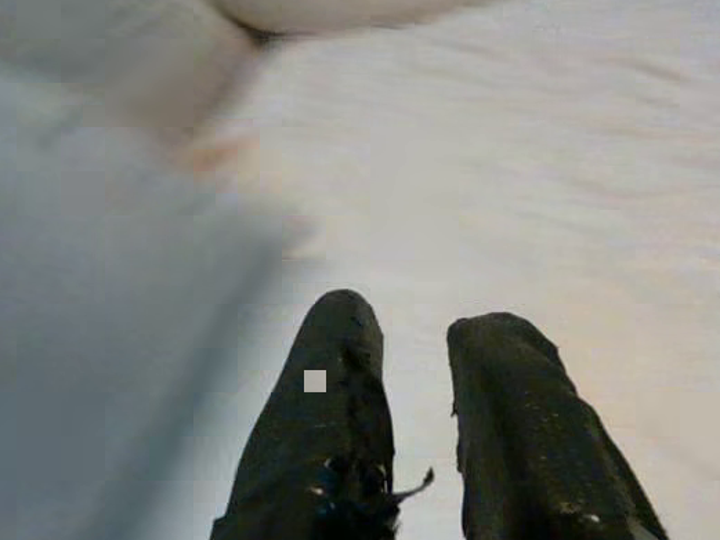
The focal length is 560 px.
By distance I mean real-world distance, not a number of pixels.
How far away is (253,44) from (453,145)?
1.805ft

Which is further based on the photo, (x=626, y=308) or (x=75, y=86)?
(x=75, y=86)

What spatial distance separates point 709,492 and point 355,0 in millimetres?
857

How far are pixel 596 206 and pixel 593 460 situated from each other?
38.0 cm

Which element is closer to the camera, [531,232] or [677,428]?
[677,428]

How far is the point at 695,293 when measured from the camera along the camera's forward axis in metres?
0.32

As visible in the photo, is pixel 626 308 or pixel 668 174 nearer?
pixel 626 308

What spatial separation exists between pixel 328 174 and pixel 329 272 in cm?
15.4

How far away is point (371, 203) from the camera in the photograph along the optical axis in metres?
0.46

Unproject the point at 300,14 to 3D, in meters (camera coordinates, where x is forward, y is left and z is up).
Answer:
(0.904, 0.094, 0.405)

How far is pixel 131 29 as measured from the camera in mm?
575

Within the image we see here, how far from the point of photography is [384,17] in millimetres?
901

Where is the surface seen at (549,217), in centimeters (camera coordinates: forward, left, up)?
(40.3, -13.5, 3.7)

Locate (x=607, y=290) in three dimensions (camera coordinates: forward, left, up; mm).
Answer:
(330, -146, -12)

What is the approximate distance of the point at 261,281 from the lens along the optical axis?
0.39m

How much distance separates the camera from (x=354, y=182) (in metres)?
0.49

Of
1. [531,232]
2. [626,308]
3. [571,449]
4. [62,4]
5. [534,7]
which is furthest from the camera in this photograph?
[534,7]

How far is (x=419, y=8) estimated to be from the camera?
0.90m

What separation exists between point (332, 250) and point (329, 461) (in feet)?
1.16

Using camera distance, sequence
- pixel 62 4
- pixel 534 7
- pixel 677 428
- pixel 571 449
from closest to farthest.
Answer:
1. pixel 571 449
2. pixel 677 428
3. pixel 62 4
4. pixel 534 7

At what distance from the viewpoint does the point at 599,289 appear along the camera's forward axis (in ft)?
1.09

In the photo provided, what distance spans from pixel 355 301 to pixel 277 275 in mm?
303

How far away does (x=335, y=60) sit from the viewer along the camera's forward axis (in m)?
0.81
